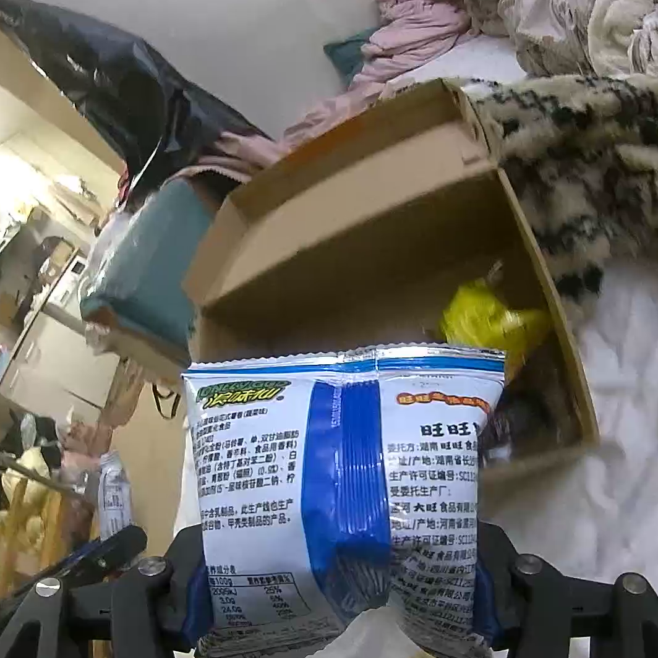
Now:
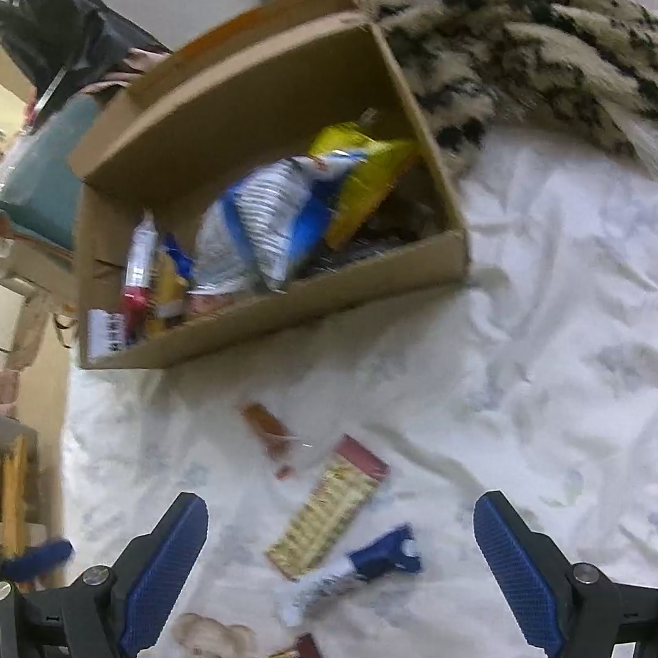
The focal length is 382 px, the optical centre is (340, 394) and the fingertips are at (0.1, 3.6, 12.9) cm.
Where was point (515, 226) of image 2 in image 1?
[632, 391]
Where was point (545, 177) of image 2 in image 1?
out of view
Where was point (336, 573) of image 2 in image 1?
out of view
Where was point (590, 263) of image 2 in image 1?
out of view
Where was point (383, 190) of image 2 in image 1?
[516, 366]
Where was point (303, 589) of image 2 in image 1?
out of view
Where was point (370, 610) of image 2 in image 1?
out of view
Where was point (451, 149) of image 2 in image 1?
[572, 298]
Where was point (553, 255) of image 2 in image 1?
out of view
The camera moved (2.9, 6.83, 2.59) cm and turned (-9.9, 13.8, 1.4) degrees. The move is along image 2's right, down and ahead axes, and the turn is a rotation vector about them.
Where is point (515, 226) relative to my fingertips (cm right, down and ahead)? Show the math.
Match in image 1: (632, 391)
Lens distortion: too large to triangulate
Estimated depth ≈ 22.4 cm
Right of the camera ≈ 12.0 cm
Down from the camera ≈ -11.5 cm
From the fingertips = (right, down, depth) - fingertips = (12.0, -11.5, 22.4) - (0.1, 3.6, 12.9) = (11.9, -15.1, 9.5) cm
Between the fingers? no
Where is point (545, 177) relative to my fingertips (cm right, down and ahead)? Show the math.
Match in image 1: out of view, so can't triangulate
Estimated depth ≈ 22.0 cm
Right of the camera ≈ 15.3 cm
Down from the camera ≈ -16.1 cm
From the fingertips = (right, down, depth) - fingertips = (15.3, -16.1, 22.0) - (0.1, 3.6, 12.9) = (15.2, -19.7, 9.1) cm
Between the fingers? no
